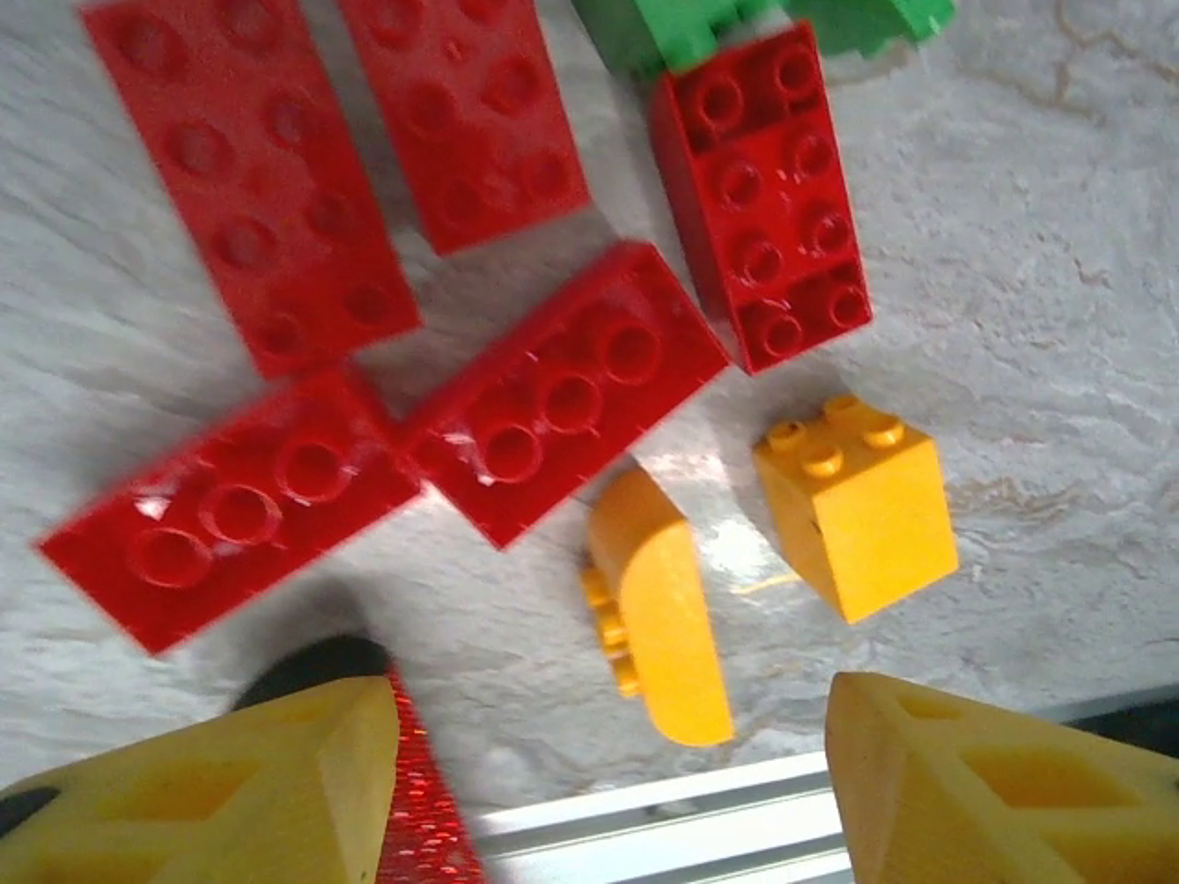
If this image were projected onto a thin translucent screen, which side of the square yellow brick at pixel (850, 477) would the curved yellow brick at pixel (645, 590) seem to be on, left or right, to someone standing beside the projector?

left

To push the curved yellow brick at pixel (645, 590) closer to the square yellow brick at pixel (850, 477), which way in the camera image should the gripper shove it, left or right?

right

